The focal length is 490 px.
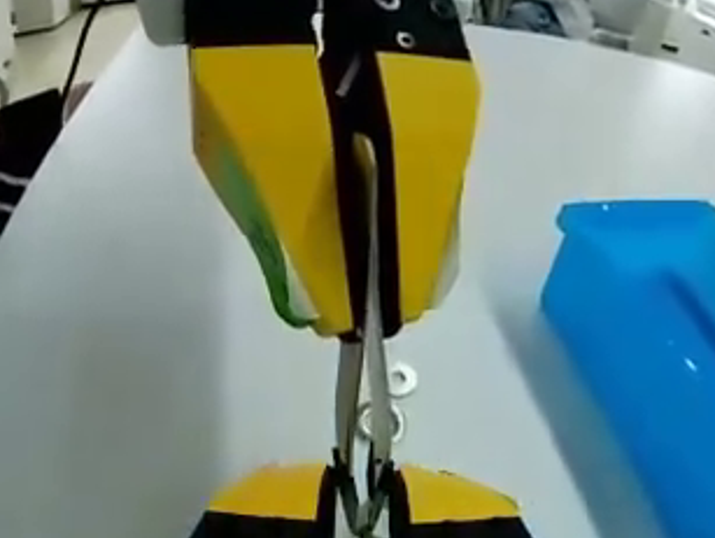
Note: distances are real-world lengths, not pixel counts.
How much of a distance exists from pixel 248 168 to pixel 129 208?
221mm

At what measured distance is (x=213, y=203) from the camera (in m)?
0.269

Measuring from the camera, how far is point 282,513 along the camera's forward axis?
8.2 cm

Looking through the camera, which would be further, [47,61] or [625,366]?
[47,61]

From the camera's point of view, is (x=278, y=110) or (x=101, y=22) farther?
(x=101, y=22)

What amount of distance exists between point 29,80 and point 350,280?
313.4 cm

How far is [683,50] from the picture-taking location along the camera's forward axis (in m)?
2.509

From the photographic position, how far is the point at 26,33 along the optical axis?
303.0 centimetres

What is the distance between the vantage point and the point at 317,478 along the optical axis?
0.311 ft

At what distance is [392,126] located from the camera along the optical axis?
7.9cm

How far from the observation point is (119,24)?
310.6 centimetres

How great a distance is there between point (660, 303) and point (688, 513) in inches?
5.32

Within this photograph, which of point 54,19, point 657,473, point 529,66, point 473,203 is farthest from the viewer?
point 54,19

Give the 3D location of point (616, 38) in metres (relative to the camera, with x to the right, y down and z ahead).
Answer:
(1.192, -1.053, 1.864)

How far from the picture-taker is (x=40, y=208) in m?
0.251

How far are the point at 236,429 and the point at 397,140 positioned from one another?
129mm

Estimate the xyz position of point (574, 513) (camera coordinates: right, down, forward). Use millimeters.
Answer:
(78, 90, 150)
